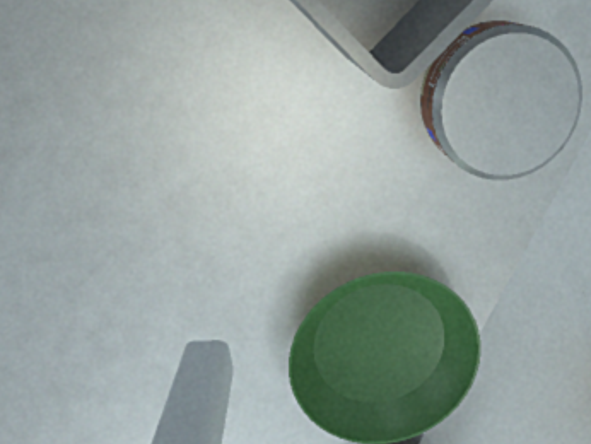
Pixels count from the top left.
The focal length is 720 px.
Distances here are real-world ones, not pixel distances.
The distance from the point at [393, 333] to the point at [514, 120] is 16 cm.
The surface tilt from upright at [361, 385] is 90 degrees.
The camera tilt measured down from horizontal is 70 degrees.
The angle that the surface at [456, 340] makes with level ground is 50 degrees.
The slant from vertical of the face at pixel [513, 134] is 90 degrees.
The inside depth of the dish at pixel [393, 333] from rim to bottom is 2 cm.
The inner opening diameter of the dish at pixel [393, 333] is 12 cm.
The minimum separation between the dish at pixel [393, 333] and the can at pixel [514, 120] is 7 cm.
